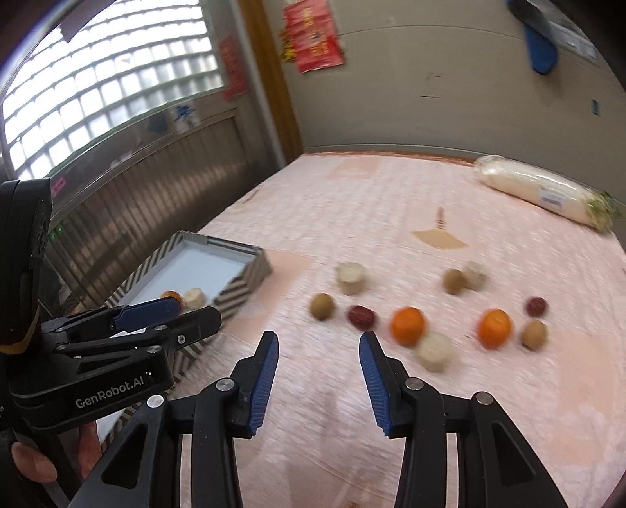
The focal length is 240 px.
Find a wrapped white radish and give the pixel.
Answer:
(544, 195)

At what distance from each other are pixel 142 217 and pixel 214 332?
0.482 metres

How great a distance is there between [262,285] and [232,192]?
494mm

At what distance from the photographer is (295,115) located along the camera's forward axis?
0.719 metres

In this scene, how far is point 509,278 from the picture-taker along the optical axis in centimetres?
20.7

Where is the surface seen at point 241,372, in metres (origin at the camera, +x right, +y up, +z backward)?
(-0.028, -0.037, -0.086)

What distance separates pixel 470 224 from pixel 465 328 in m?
0.181

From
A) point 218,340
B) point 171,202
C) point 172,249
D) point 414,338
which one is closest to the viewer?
point 414,338

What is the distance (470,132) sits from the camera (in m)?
0.485

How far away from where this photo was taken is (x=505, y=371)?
0.143m

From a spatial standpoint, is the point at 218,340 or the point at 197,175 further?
the point at 197,175

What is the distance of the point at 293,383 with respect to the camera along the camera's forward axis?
0.617ft

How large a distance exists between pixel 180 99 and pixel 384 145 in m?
0.612

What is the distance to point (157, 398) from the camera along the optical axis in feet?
0.207

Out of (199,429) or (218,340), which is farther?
(218,340)

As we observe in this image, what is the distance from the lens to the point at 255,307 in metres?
0.260

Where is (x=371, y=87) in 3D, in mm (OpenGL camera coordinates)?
(170, 568, -540)

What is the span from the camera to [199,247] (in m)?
0.376
